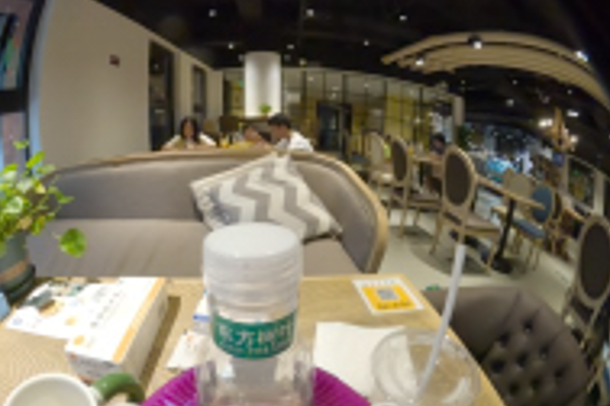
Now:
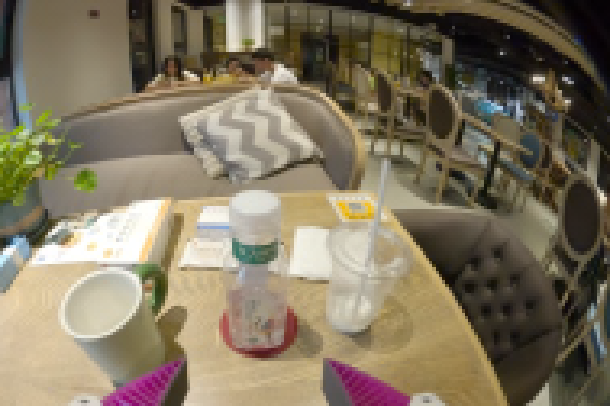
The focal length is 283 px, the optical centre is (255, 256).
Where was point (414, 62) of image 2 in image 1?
[426, 127]
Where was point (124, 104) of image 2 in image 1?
[136, 161]
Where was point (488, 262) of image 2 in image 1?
[518, 336]
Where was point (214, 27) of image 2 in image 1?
[233, 91]
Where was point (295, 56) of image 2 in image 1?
[311, 124]
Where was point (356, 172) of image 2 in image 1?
[378, 248]
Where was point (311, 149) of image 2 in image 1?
[329, 223]
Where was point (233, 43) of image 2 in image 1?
[251, 108]
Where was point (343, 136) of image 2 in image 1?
[363, 209]
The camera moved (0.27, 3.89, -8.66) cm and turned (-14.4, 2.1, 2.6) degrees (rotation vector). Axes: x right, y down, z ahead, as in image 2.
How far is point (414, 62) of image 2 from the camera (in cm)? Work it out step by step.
Same point in image 1: (426, 127)
Lens distortion: too large to triangulate
Depth ≈ 436.1 cm
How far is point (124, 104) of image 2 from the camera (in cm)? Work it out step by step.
Same point in image 1: (136, 161)
Lens distortion: too large to triangulate
Depth ≈ 119.4 cm
